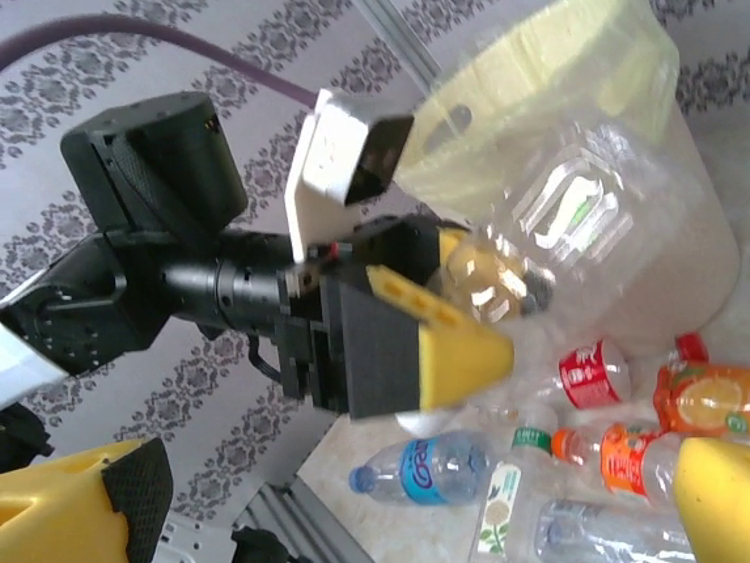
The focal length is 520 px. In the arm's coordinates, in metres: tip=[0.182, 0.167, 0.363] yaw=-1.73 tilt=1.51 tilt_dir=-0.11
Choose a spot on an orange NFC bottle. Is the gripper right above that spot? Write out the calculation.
Orange NFC bottle: at (702, 398)
Spot straight below the gripper: below the picture
Offset right in the picture ≈ 0.041 m
Offset up in the picture ≈ 0.224 m
Picture right, in the arm's axes = (cos(yaw), sin(yaw)) = (cos(-1.73), sin(-1.73)) = (-0.159, -0.987)
Picture up, in the arm's axes = (-sin(yaw), cos(yaw)) = (0.987, -0.159)
Move = offset right · picture right + offset up · picture up = 0.041 · (-0.159, -0.987) + 0.224 · (0.987, -0.159) = (0.215, -0.076) m
Goal = tip + move = (0.182, 0.167) + (0.215, -0.076) = (0.397, 0.091) m
Length of the move = √(0.215² + (-0.076)²) = 0.228 m
Lined up (within 0.02 m)? 0.228 ≥ 0.02, so no
